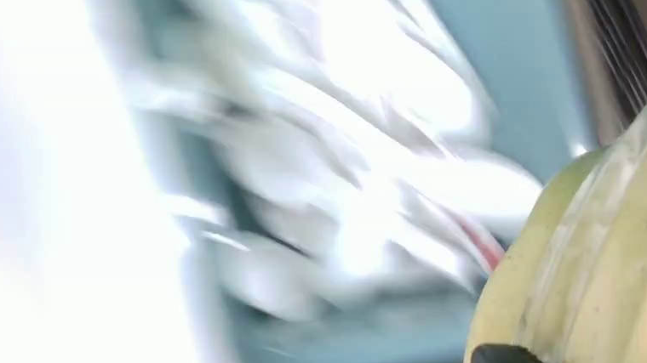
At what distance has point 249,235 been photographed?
0.388 metres

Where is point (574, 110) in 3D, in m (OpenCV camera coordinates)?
(0.128, -0.037, 0.413)

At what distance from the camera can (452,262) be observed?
0.416 m

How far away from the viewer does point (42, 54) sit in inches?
14.55

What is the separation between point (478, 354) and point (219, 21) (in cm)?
29.7

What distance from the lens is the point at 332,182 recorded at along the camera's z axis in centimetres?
38.5

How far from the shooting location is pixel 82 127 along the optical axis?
372mm

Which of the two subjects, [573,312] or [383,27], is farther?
[383,27]

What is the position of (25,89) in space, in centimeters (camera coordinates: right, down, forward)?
(-14.4, -4.5, 36.3)

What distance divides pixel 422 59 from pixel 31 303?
232 mm

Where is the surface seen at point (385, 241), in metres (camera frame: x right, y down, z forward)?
(0.032, 0.031, 0.401)

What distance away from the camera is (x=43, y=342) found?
13.37 inches

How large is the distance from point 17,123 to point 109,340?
11.3 cm

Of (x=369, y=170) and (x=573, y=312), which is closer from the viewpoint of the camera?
(x=573, y=312)

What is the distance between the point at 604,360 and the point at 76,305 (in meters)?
0.304

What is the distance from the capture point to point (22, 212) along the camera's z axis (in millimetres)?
346

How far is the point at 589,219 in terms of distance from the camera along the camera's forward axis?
0.108 metres

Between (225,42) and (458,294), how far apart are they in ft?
0.595

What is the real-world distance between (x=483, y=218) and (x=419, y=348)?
0.077 meters

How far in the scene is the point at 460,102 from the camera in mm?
416
